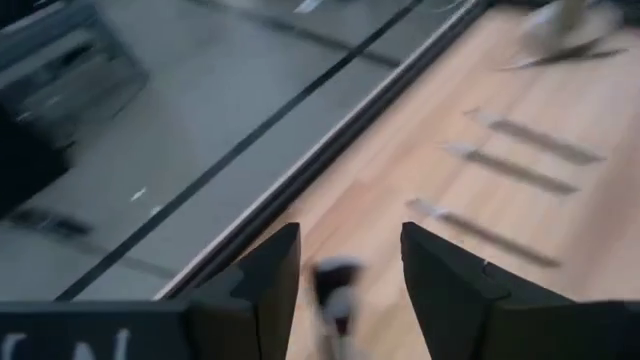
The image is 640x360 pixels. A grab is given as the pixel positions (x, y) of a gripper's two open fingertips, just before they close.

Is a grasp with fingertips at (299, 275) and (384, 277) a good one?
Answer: Yes

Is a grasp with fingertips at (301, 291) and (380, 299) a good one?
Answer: Yes

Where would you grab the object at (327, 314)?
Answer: [[304, 303], [375, 305]]

